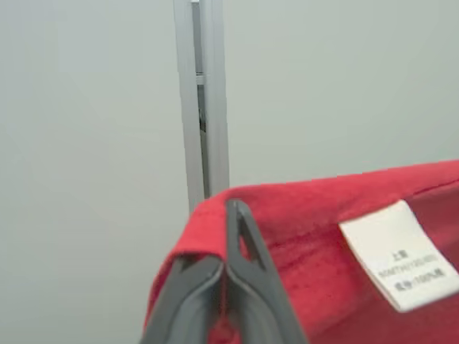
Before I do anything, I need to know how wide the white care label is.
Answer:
3.2 centimetres
